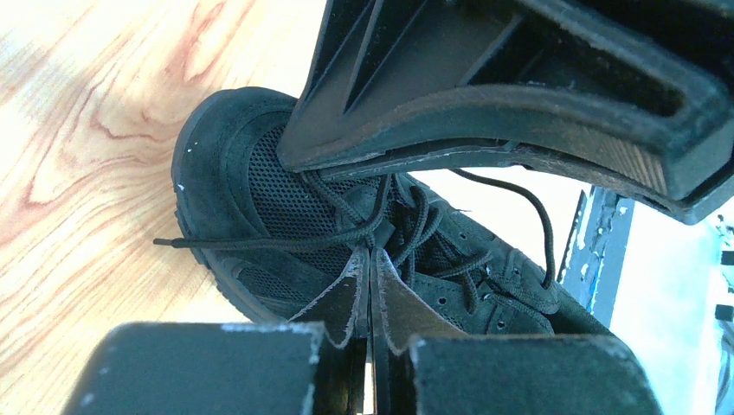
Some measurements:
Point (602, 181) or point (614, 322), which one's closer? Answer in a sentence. Of point (614, 322) and point (602, 181), the camera is closer to point (602, 181).
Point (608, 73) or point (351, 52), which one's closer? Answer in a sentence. Of point (351, 52) and point (608, 73), the camera is closer to point (608, 73).
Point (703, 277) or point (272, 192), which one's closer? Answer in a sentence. Of point (272, 192) and point (703, 277), the camera is closer to point (272, 192).
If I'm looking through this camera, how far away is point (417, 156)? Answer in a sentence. The camera is separated from point (417, 156) by 107 mm.
